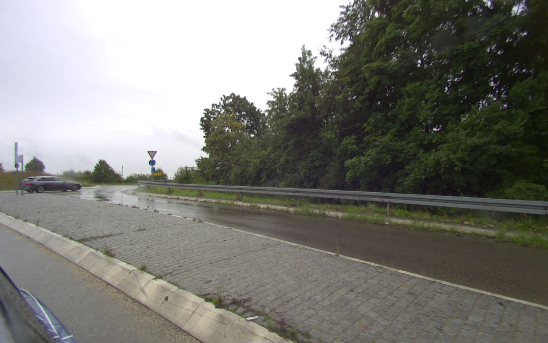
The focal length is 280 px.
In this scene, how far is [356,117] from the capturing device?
15.0 m

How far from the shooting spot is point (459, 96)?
10846 mm

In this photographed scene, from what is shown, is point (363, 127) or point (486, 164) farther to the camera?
point (363, 127)

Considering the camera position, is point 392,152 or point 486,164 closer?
point 486,164

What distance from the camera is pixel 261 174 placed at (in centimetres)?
2320

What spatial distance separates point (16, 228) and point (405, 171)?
12.9 meters

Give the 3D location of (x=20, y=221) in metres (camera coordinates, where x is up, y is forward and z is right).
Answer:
(-1.36, 7.87, -6.87)

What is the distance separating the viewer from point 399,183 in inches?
467

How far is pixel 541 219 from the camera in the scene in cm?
836

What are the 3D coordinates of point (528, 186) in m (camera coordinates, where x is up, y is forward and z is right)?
(-0.47, 8.64, 7.84)

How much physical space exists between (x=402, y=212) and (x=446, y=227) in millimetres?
2102

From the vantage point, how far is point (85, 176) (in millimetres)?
62316

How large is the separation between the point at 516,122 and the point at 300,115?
9.96 m

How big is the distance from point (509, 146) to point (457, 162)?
1483mm

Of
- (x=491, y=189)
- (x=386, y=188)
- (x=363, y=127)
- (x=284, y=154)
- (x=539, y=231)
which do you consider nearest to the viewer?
(x=539, y=231)

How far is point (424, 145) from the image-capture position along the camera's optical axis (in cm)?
1183

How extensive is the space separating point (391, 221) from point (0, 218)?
39.1 ft

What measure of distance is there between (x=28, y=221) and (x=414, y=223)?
10605 millimetres

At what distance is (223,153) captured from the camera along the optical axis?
2678 cm

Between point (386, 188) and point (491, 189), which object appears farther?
point (386, 188)

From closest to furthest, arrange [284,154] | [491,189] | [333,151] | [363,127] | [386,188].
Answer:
1. [491,189]
2. [386,188]
3. [363,127]
4. [333,151]
5. [284,154]

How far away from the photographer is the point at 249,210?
42.7 ft

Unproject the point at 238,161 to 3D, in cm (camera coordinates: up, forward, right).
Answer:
(78, 2401, -265)
